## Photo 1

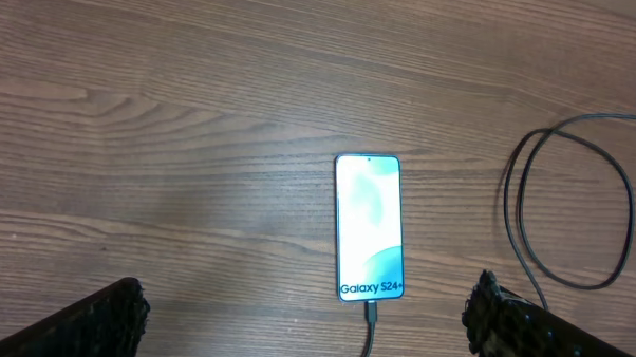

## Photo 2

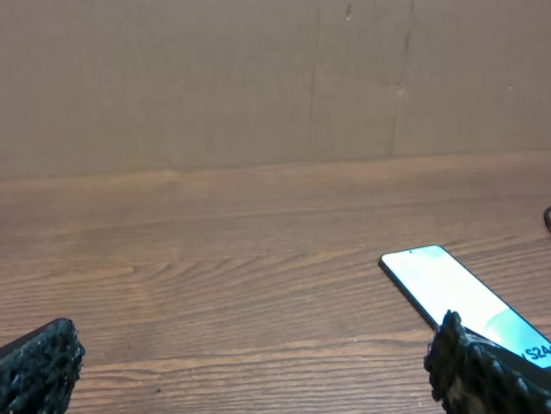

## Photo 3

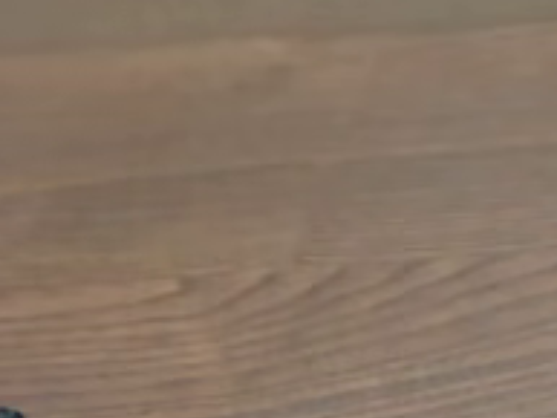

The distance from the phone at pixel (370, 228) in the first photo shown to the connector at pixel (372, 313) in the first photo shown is 90mm.
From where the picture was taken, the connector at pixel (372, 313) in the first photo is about 367mm away.
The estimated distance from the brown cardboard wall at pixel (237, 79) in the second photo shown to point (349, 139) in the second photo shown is 212mm.
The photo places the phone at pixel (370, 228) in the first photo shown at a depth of 375mm.
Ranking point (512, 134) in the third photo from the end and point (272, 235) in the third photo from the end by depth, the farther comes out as point (512, 134) in the third photo from the end.
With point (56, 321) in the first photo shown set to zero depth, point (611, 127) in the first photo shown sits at 420mm.
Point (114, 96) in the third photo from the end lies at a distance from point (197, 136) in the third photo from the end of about 87mm.
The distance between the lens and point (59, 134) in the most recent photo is 546mm.
